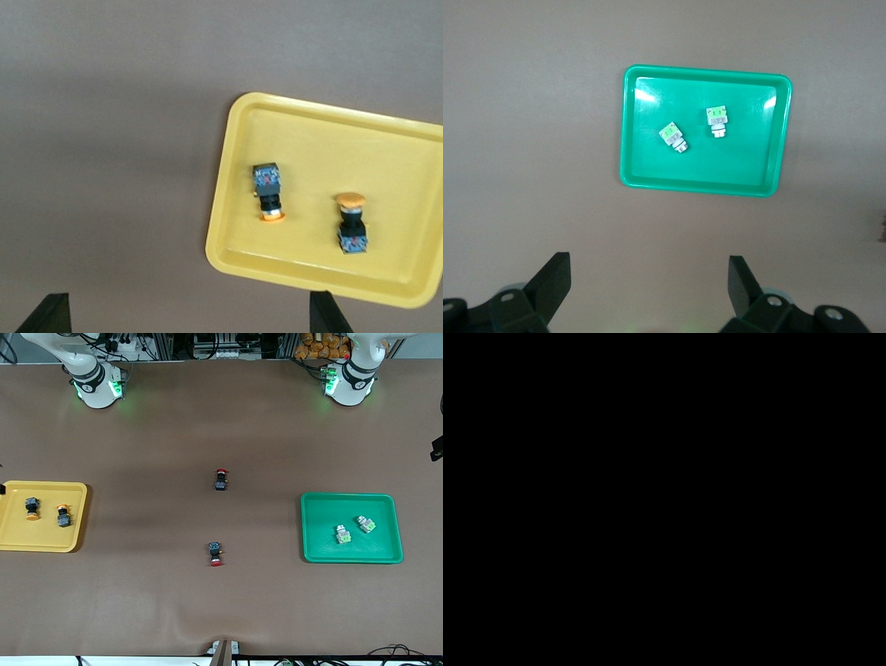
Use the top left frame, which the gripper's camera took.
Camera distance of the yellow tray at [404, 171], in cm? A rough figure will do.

Close to 57 cm.

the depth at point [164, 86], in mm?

The depth is 566 mm.

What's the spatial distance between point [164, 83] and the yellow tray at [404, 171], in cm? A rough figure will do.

That's roughly 36 cm.

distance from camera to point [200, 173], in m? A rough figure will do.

It's roughly 0.59 m from the lens.

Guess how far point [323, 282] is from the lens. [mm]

It's about 594 mm away.

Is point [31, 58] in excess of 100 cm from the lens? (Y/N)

N

